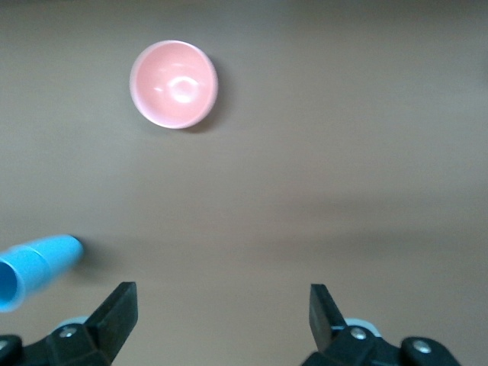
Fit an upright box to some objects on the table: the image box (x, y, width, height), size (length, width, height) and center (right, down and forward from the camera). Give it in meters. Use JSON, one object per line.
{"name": "pink bowl", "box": [130, 40, 88, 89], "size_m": [0.137, 0.134, 0.051], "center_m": [-0.110, -0.160, 0.492]}

